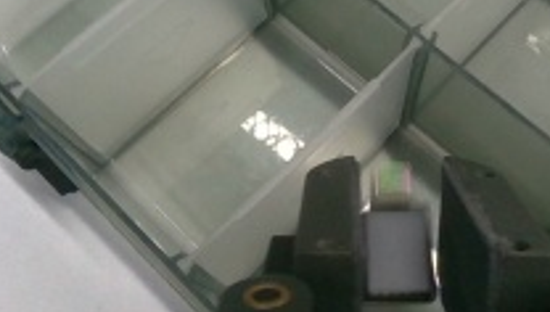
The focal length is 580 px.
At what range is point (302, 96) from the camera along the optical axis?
0.510ft

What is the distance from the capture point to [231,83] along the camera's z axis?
0.159 m

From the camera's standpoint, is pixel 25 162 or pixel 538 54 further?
pixel 538 54

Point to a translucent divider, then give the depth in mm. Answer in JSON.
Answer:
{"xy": [284, 199], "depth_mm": 98}

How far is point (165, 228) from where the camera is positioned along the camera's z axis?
147mm

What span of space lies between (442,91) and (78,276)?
98mm

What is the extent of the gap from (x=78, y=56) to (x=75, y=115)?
1.6 centimetres

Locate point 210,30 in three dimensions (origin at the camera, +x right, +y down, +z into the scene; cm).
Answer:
(-1.5, -3.1, 14.7)

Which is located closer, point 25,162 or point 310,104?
point 25,162

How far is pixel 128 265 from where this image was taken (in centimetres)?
14.6

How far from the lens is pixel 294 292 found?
0.070 meters

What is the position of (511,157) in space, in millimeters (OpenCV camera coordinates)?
(50, 0, 117)

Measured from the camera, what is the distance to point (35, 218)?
154mm

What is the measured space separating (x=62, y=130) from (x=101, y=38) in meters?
0.022

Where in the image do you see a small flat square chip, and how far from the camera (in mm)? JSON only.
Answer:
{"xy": [397, 255], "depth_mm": 95}

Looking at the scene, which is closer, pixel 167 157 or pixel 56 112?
pixel 56 112

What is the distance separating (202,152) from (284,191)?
0.057 meters

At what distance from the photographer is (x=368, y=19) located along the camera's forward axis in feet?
0.403

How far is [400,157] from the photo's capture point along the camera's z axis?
14.4cm
